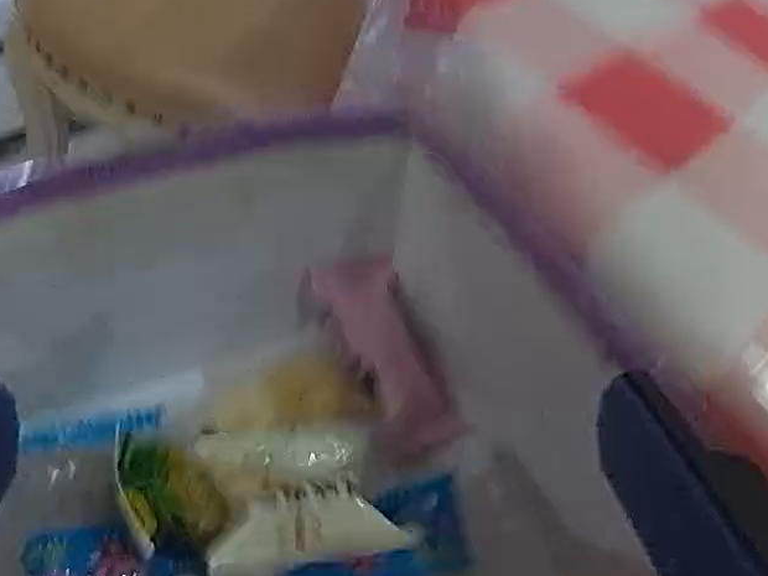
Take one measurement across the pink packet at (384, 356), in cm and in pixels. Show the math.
Actual size ≈ 8.9 cm
Endpoints: (342, 262), (428, 453)
Size in pixels = √((428 − 342)² + (453 − 262)²) = 209 px
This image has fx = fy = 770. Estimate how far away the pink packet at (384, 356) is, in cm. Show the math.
Distance from the camera = focal length × actual size / size in pixels = 770 × 8.9 / 209 = 32.8 cm
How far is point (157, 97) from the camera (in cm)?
74.8
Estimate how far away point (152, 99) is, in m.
0.753
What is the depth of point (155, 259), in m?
0.284
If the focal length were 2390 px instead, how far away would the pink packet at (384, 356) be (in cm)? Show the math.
Distance from the camera = focal length × actual size / size in pixels = 2390 × 8.9 / 209 = 101.8 cm
